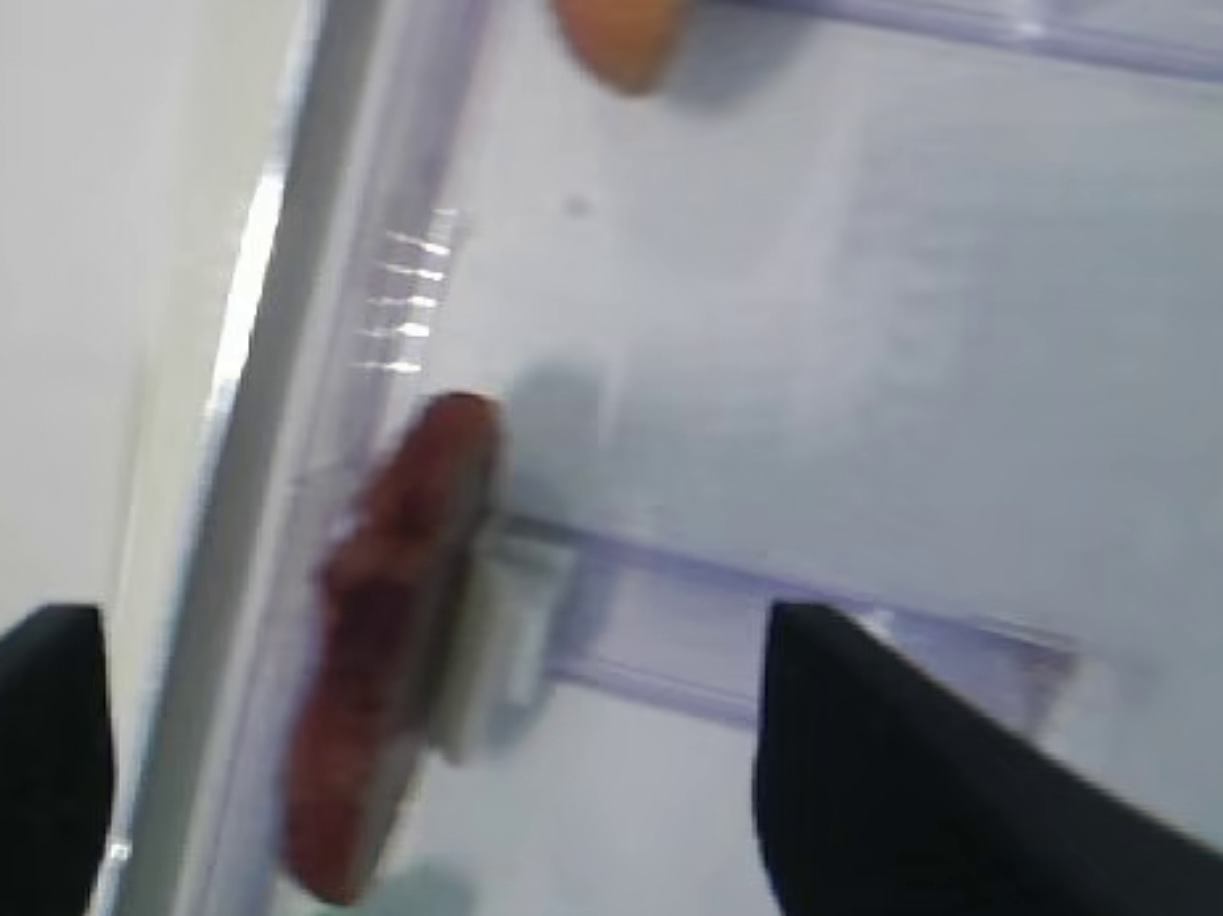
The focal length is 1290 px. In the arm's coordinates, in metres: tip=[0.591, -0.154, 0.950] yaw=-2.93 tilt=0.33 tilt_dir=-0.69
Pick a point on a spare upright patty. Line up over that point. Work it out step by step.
Spare upright patty: pixel (390, 652)
Spot straight below the gripper: (583, 451)
Offset right in the image ≈ -0.021 m
Offset up in the image ≈ -0.019 m
Image right, in the arm's axes = (cos(yaw), sin(yaw)) = (cos(-2.93), sin(-2.93)) = (-0.978, -0.210)
Image up, in the arm's axes = (-sin(yaw), cos(yaw)) = (0.210, -0.978)
Move = offset right × image right + offset up × image up = -0.021 × (-0.978, -0.210) + (-0.019) × (0.210, -0.978) = (0.017, 0.023) m
New position = tip + move = (0.591, -0.154) + (0.017, 0.023) = (0.608, -0.131) m
Length of the move = √(0.017² + 0.023²) = 0.029 m
Lined up already (within 0.02 m)? 0.029 ≥ 0.02, so no
